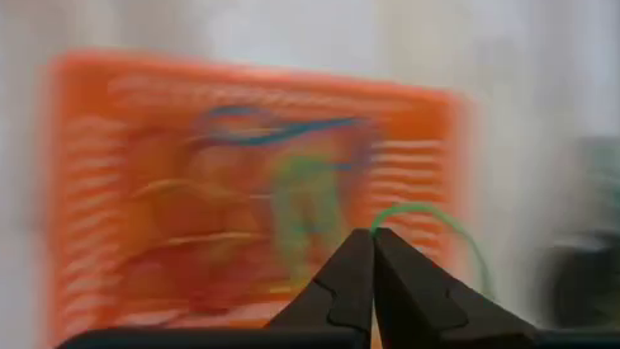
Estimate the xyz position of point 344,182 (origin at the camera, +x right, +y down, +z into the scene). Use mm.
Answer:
(18, 4, 217)

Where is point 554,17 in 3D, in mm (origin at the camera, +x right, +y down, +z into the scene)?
(163, -104, 263)

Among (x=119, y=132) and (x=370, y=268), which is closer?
(x=370, y=268)

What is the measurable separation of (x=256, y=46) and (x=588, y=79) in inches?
9.16

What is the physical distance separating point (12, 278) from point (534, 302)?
0.970 ft

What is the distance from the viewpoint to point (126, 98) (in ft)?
0.608

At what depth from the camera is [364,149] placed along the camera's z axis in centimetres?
22.0

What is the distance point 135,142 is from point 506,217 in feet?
0.725

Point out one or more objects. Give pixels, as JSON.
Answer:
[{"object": "green band", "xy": [411, 208]}]

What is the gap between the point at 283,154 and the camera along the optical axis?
208 millimetres

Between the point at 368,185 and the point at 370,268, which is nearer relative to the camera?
the point at 370,268

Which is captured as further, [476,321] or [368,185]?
[368,185]

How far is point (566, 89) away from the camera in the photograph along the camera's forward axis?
0.270 m

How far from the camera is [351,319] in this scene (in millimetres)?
61

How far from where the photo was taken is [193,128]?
19.5 centimetres

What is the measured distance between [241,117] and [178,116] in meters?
0.029

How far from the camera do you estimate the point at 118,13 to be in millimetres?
185

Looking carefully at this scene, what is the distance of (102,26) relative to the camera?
7.23 inches
